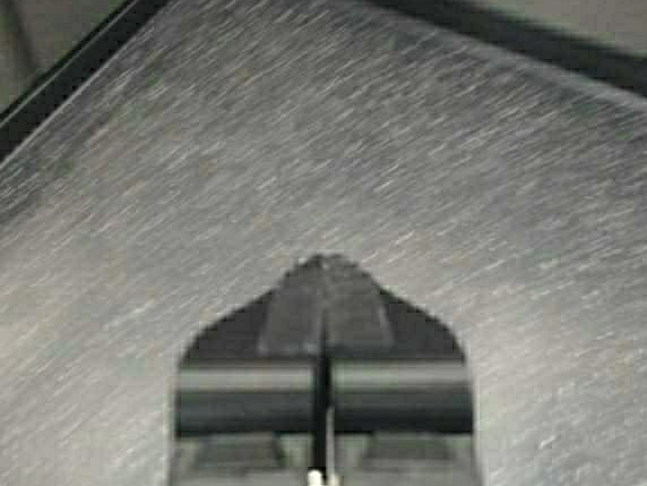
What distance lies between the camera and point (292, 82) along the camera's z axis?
149.8 cm

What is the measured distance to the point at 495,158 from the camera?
54.32 inches

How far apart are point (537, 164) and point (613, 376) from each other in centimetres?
44.3

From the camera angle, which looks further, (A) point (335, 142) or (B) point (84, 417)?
(A) point (335, 142)

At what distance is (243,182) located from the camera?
1349 millimetres

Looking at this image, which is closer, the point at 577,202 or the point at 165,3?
the point at 577,202

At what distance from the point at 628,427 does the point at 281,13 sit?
1.115 metres

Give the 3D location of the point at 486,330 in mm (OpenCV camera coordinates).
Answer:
(263, 141, 1162)

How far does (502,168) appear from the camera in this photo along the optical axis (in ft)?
4.473

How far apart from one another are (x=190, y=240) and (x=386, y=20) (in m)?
0.703

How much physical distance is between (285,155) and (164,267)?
1.042ft

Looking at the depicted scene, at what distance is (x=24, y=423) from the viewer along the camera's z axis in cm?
110.9

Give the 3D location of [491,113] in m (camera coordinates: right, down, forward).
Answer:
(0.338, -0.260, 1.446)

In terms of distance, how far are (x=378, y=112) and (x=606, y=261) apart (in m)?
0.525

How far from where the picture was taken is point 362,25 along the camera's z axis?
1.600 meters

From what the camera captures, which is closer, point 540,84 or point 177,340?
point 177,340

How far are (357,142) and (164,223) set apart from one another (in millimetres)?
397

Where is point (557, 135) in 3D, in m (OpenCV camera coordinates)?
(0.461, -0.213, 1.414)

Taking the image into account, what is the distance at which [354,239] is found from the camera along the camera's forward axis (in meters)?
1.270

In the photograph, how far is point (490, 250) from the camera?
4.116 ft

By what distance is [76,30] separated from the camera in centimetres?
147.4
